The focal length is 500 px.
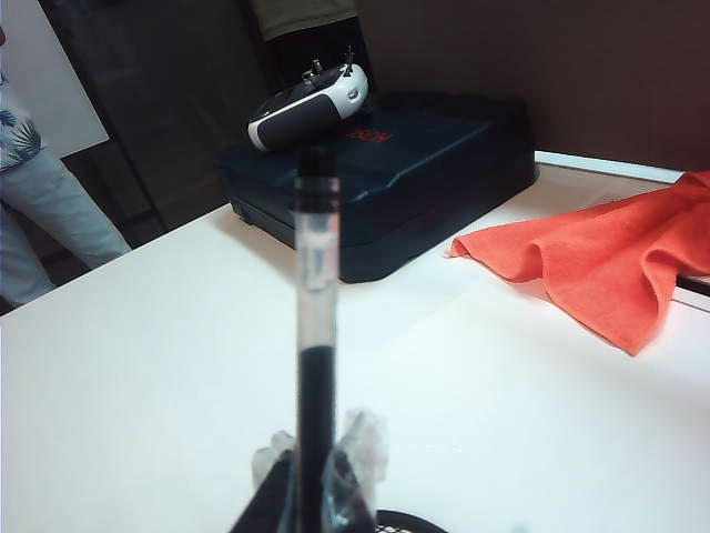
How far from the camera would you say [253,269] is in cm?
59.4

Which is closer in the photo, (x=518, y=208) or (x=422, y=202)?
(x=422, y=202)

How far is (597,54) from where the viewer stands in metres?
0.46

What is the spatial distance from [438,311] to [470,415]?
115 millimetres

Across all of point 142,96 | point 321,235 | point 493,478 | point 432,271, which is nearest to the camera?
point 321,235

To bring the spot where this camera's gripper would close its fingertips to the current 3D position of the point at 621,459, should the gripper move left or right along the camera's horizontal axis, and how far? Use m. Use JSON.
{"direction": "right", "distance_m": 0.150}

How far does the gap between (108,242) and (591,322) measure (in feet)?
4.77

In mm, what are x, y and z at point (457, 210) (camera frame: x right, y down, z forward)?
(99, -56, 516)

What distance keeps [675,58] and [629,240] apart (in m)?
0.15

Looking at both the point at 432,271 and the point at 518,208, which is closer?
the point at 432,271

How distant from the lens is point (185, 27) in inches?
93.77

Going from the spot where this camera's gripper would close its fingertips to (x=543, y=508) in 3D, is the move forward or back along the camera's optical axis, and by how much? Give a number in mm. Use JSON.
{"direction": "forward", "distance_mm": 168}

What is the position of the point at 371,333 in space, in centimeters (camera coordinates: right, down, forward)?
(0.8, 5.8, 42.8)

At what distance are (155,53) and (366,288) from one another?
7.487 feet

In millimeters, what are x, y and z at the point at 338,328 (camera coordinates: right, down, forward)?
(-20, 56, 447)

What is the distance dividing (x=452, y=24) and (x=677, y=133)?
0.28 metres

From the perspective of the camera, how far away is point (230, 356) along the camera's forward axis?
1.504 ft

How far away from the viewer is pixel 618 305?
365 mm

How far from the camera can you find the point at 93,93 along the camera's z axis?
2180 mm

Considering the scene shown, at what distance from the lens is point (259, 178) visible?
0.58m

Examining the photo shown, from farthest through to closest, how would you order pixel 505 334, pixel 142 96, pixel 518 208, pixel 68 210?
pixel 142 96 → pixel 68 210 → pixel 518 208 → pixel 505 334

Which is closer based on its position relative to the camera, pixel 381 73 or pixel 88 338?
pixel 88 338

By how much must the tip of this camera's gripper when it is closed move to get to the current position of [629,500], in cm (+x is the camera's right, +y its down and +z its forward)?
(14.4, 8.1, 15.9)

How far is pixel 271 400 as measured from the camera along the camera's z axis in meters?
0.39

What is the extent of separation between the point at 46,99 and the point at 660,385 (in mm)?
2314

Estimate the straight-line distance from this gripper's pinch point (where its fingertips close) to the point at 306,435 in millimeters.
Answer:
5

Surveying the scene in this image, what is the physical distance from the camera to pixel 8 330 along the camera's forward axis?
0.65 metres
